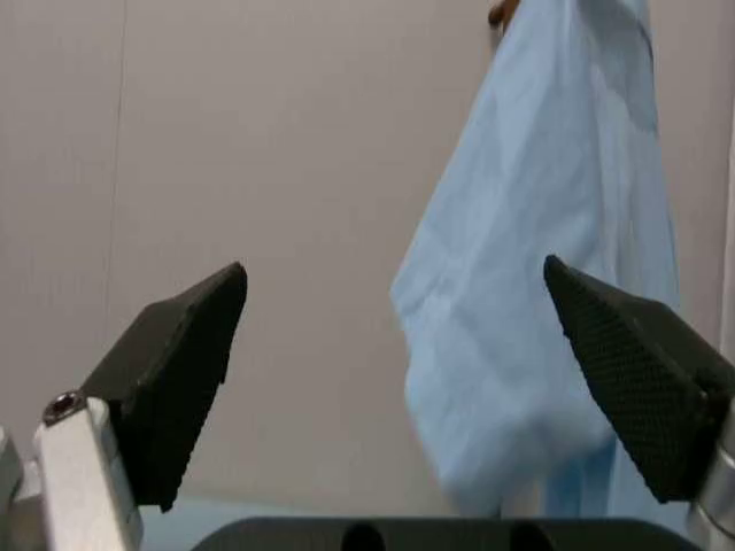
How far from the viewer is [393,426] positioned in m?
0.635

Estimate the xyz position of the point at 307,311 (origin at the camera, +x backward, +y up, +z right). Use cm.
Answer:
(-65.1, -4.3, -9.9)

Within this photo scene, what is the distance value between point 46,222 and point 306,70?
1.673 ft

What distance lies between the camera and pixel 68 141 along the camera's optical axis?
66.6cm

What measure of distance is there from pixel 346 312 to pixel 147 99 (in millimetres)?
461

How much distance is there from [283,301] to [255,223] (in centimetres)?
11.5

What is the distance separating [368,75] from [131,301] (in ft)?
1.699

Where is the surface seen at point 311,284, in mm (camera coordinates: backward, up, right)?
(-652, -7, -91)

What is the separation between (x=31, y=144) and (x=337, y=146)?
554 millimetres

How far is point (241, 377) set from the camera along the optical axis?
0.650 meters

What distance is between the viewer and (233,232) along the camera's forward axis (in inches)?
25.94

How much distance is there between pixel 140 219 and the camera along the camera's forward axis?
663mm

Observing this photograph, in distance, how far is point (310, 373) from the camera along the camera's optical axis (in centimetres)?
64.5

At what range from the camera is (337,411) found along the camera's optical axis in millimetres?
640

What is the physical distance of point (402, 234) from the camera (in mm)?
654

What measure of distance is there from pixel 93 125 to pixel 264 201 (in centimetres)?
33.1

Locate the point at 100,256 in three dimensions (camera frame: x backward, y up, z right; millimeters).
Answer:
(-662, 30, -473)

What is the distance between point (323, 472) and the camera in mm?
634
